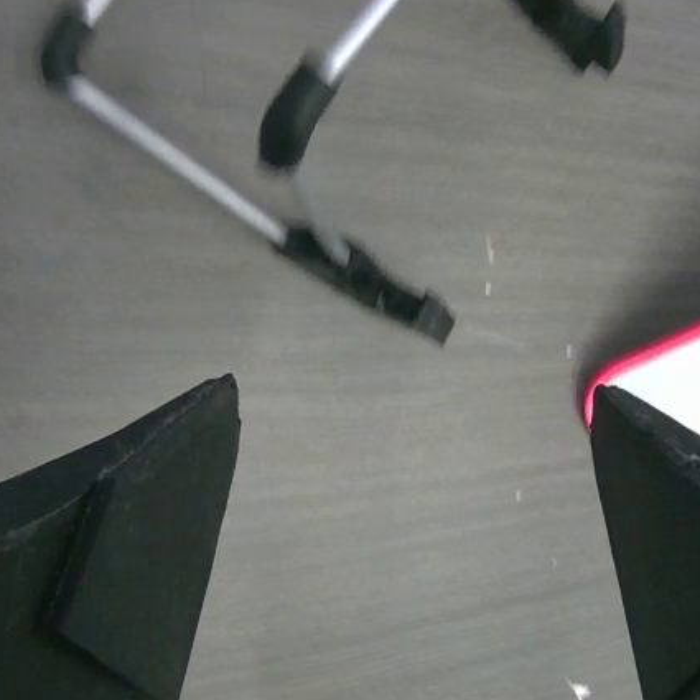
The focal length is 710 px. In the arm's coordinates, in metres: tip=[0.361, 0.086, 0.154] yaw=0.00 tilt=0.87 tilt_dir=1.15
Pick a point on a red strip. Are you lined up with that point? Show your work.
Red strip: pixel (644, 353)
Spot straight below the gripper: (262, 325)
Gap right in the image: about 0.178 m
Gap up in the image: about -0.021 m
Image right, in the arm's axes = (cos(yaw), sin(yaw)) = (cos(0.00), sin(0.00)) = (1.000, 0.000)
Image up, in the arm's axes = (-sin(yaw), cos(yaw)) = (0.000, 1.000)
Move = gap right * image right + gap up * image up = 0.178 * (1.000, 0.000) + (-0.021) * (0.000, 1.000) = (0.178, -0.021) m
New position = tip + move = (0.361, 0.086) + (0.178, -0.021) = (0.539, 0.065) m
Length of the move = sqrt(0.178^2 + (-0.021)^2) = 0.179 m
Lined up (within 0.02 m)? 0.179 >= 0.02, so no
